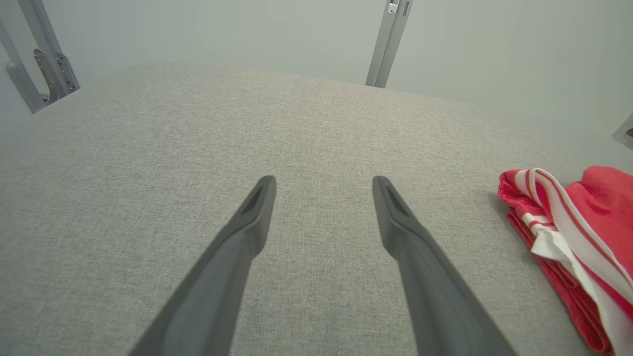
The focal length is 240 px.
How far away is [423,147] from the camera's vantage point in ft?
0.970

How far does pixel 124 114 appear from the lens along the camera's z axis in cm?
27.5

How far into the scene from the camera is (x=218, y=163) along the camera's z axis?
229 mm

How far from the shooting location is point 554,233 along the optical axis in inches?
7.35

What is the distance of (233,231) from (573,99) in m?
1.209

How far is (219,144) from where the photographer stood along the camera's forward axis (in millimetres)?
250

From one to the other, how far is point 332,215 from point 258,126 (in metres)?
0.143

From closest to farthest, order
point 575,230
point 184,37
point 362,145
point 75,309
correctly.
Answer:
point 75,309 < point 575,230 < point 362,145 < point 184,37

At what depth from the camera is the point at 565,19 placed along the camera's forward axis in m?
0.653

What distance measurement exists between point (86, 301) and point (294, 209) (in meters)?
0.147

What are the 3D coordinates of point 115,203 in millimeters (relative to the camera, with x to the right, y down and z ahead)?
(-160, 28, 185)

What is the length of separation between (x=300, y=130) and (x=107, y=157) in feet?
0.634

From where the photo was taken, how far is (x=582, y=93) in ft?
2.591

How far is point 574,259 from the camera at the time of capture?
172 mm

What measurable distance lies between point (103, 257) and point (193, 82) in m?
0.286

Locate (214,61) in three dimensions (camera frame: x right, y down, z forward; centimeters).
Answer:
(-32.2, -34.0, 74.5)

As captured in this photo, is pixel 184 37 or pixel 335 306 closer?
pixel 335 306

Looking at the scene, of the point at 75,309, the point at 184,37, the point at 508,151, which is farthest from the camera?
the point at 184,37

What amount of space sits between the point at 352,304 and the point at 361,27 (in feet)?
2.382

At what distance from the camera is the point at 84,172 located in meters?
0.202

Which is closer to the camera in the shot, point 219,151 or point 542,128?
point 219,151

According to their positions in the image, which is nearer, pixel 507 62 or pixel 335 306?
pixel 335 306

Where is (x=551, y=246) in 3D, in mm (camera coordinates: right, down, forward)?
(186, 62, 183)
